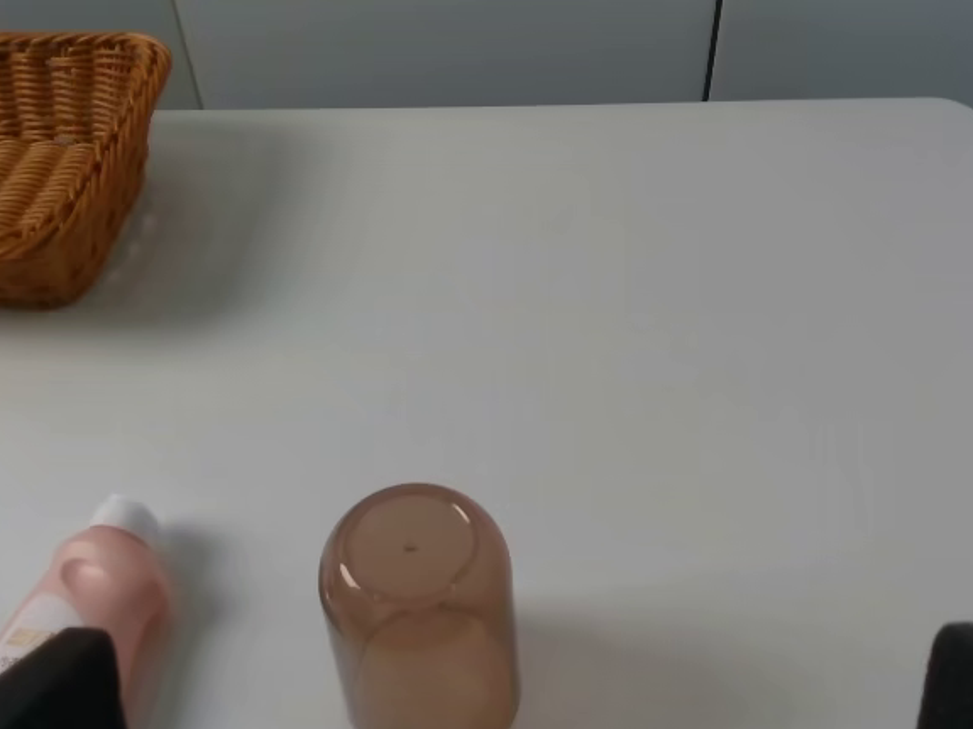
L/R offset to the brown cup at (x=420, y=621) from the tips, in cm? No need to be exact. left by 2 centimetres
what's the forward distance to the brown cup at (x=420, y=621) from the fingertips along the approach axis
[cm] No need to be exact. approx. 16 centimetres
